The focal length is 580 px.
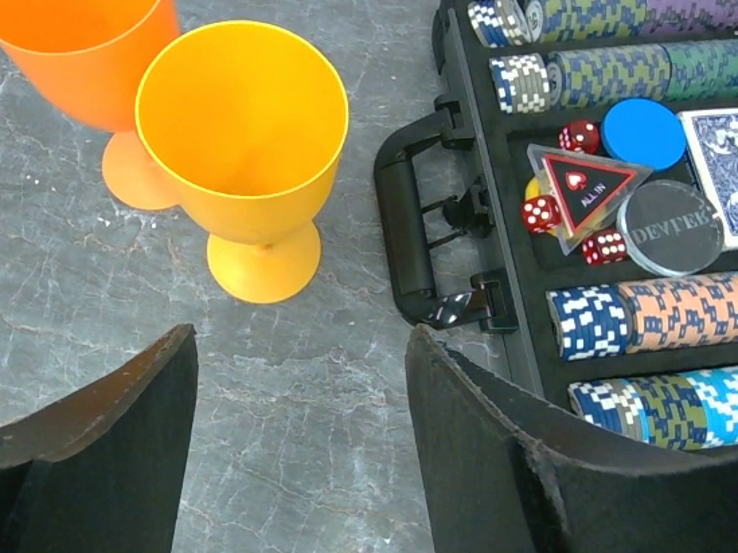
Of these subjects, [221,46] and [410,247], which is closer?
[221,46]

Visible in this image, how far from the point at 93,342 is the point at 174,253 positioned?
2.99 inches

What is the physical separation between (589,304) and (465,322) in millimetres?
68

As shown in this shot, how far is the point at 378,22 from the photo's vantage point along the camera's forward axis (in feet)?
1.46

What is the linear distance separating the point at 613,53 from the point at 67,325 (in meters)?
0.38

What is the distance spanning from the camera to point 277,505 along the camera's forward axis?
333mm

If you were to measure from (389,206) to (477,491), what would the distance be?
0.980ft

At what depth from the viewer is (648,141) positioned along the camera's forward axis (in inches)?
14.48

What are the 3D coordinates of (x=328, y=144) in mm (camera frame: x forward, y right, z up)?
(252, -18, 58)

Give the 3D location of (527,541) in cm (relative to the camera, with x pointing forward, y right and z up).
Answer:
(7.1, 1.9, -3.1)

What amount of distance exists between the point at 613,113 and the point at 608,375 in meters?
0.16

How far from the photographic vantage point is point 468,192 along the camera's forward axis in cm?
35.4

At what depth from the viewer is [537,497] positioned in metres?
0.07

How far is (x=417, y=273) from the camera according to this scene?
14.22 inches

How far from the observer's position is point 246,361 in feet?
1.17

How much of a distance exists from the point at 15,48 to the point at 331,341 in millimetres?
231

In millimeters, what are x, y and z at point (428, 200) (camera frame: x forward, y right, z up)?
(401, 39, 52)

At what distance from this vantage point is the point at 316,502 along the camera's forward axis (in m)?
0.34

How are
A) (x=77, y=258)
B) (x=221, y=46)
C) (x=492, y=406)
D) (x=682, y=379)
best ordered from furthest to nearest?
(x=77, y=258) > (x=682, y=379) > (x=221, y=46) > (x=492, y=406)

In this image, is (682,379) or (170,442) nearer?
(170,442)

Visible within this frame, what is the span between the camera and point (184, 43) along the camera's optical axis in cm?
23.1

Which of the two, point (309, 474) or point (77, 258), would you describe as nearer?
point (309, 474)

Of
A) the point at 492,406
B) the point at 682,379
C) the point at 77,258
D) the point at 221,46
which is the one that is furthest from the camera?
the point at 77,258
